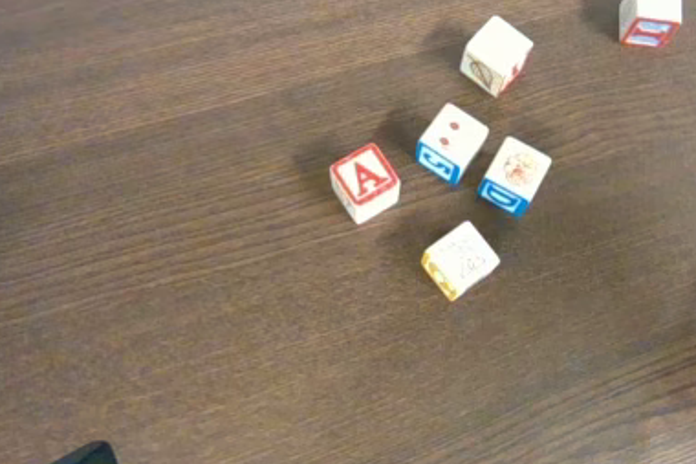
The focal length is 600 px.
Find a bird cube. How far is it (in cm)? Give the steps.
Position in the image: (499, 48)
Endpoints: (476, 81), (516, 30)
Size in pixels = √((516 − 476)² + (81 − 30)²) = 65 px
True size ≈ 3.9 cm
Distance = focal length × true size / size in pixels = 600 × 3.9 / 65 = 36.0 cm
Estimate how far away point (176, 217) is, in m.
0.357
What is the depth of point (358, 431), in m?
0.331
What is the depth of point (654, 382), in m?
0.351
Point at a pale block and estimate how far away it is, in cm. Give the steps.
Position in the image: (458, 261)
Endpoints: (435, 279), (484, 240)
Size in pixels = √((484 − 435)² + (279 − 240)²) = 63 px
True size ≈ 3.5 cm
Distance = focal length × true size / size in pixels = 600 × 3.5 / 63 = 33.3 cm
